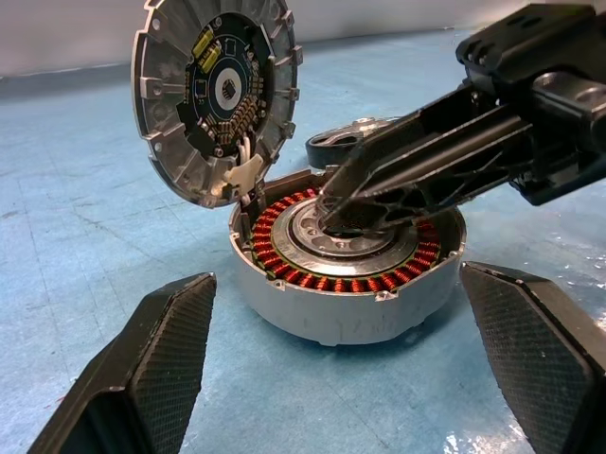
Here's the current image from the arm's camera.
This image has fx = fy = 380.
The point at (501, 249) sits 192 mm from the camera.
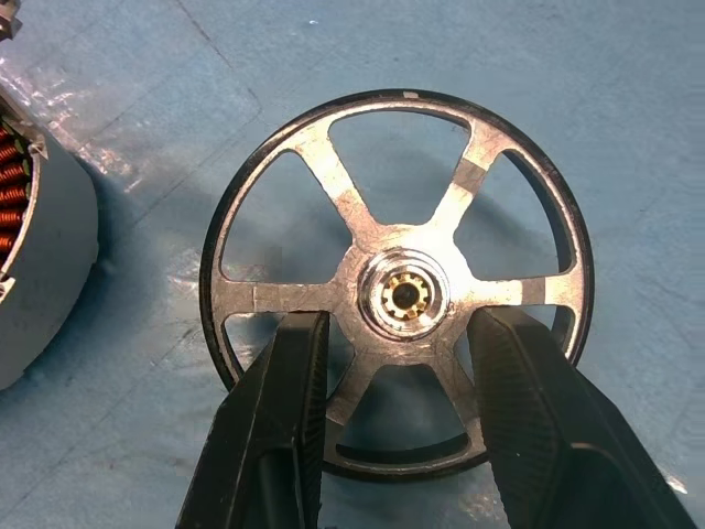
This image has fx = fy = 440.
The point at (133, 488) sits 115 mm from the camera.
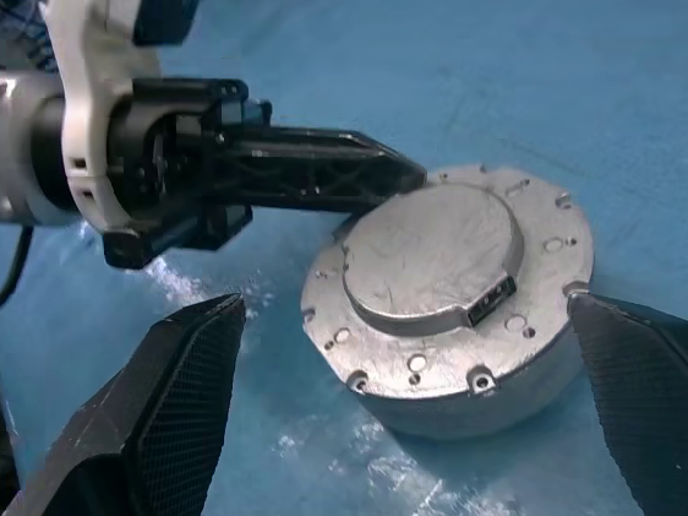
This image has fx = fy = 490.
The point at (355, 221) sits 172 mm from the camera.
